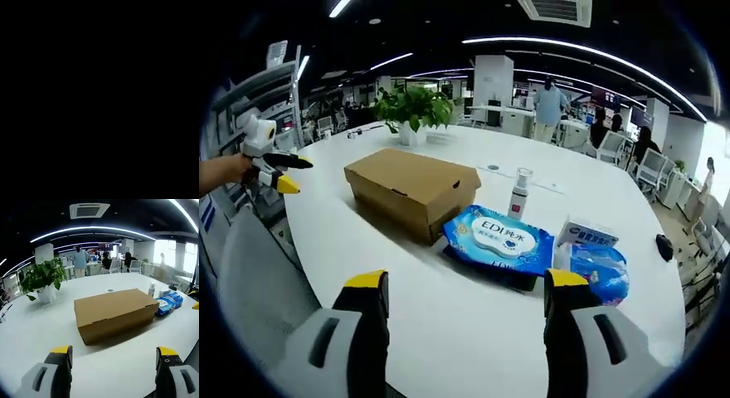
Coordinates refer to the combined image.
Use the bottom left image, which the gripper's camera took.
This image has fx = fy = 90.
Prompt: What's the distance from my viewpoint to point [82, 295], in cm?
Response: 59.7 centimetres

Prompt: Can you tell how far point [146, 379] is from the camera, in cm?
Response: 12.3 centimetres

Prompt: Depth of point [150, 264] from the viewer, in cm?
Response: 381.0 centimetres

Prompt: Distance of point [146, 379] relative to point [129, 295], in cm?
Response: 30.5 centimetres

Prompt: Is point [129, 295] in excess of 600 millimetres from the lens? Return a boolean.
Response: false

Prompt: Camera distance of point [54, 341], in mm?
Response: 268 millimetres

